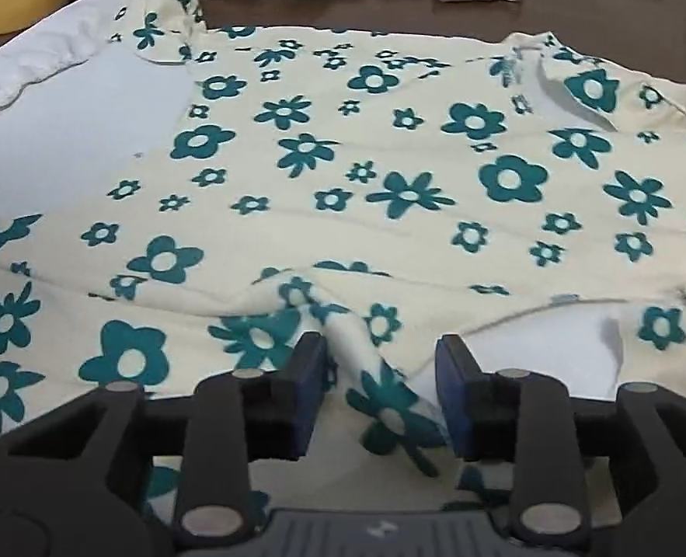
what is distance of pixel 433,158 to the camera approx. 24.9 cm
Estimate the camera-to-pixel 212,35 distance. approx. 36.5 cm
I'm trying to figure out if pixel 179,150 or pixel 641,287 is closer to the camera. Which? pixel 641,287
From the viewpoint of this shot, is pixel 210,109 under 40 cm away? yes
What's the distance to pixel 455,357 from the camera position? approx. 12.0 cm
